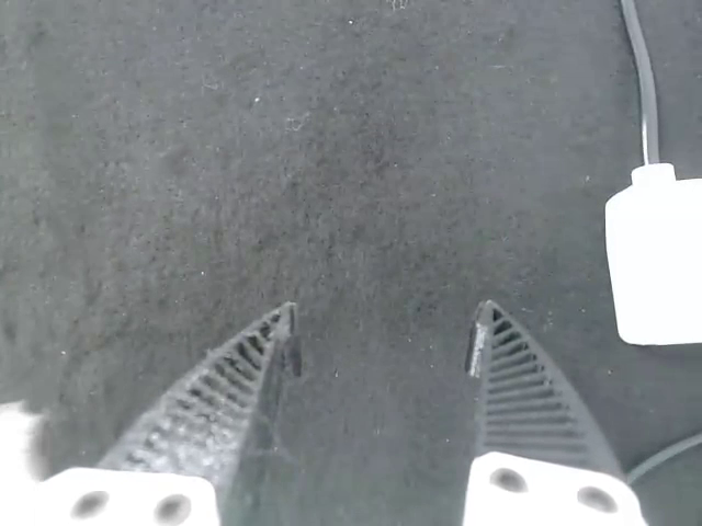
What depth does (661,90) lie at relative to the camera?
6.73 inches

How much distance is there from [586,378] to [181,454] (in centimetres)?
12.7

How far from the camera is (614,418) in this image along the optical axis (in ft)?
0.505

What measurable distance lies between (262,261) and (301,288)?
0.017 m

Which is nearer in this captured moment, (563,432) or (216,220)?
(563,432)

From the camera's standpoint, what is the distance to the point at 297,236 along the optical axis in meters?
0.178

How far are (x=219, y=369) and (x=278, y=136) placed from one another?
0.107 meters

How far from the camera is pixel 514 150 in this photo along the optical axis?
173 mm

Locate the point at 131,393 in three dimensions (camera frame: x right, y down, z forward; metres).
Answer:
(-0.074, 0.048, 0.174)

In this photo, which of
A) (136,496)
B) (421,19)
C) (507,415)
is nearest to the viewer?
(136,496)

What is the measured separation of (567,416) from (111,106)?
0.191m

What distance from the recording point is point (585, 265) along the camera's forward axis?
6.44 inches

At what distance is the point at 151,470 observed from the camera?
79 mm

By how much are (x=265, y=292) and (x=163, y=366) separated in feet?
0.144

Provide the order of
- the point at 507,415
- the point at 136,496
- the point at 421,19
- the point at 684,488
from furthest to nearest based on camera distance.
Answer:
the point at 421,19, the point at 684,488, the point at 507,415, the point at 136,496

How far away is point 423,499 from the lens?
0.512 ft

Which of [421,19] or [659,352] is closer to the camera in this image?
[659,352]

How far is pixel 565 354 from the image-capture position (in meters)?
0.159

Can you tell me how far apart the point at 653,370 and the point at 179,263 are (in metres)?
0.161

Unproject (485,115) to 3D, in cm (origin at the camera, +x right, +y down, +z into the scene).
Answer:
(5.0, -5.0, 17.7)

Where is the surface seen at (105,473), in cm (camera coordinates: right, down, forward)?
(-3.5, 3.2, 7.3)

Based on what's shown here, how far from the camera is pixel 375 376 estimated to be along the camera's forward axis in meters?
0.165
